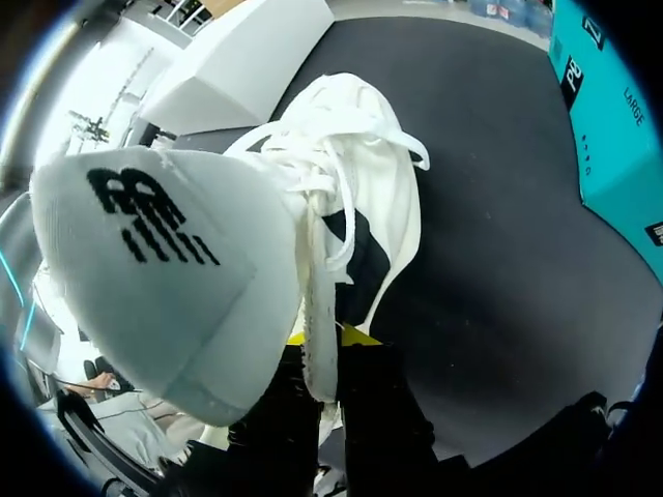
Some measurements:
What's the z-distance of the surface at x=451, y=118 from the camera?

18 centimetres.

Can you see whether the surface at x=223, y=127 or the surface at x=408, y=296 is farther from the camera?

The surface at x=223, y=127.

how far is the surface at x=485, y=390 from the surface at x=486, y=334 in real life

6 centimetres.

